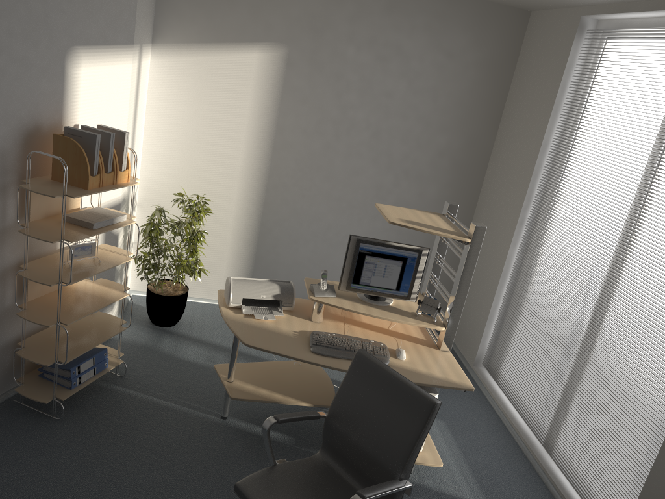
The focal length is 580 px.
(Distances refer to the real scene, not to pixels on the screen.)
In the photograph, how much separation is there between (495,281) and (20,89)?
3.66 meters

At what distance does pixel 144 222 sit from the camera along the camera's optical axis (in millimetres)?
4953

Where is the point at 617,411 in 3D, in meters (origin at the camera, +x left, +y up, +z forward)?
(-1.65, -0.94, 3.33)

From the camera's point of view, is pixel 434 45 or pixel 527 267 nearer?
pixel 527 267

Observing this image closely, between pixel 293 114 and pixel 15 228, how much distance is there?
239cm

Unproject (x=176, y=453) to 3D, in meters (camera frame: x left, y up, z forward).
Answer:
(0.90, -1.18, 3.34)

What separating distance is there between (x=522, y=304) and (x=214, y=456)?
8.39ft

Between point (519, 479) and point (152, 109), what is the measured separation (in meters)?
3.85

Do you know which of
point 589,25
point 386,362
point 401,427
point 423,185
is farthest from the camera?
point 423,185

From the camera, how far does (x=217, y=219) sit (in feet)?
16.5

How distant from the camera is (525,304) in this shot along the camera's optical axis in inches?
175

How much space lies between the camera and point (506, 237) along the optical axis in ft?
15.5

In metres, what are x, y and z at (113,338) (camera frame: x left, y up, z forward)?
(1.67, -0.68, 4.39)

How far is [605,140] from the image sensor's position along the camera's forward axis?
3.77 m

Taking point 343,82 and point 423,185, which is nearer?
point 343,82

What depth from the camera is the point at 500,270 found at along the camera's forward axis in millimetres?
4752

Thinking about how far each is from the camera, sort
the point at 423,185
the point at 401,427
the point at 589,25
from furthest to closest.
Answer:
1. the point at 423,185
2. the point at 589,25
3. the point at 401,427

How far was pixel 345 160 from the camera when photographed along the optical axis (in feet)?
16.5

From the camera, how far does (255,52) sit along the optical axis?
15.2 feet

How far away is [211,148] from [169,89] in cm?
57

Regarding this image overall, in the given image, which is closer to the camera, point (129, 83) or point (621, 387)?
point (621, 387)

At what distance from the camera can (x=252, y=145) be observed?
486cm

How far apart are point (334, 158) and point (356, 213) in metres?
0.54
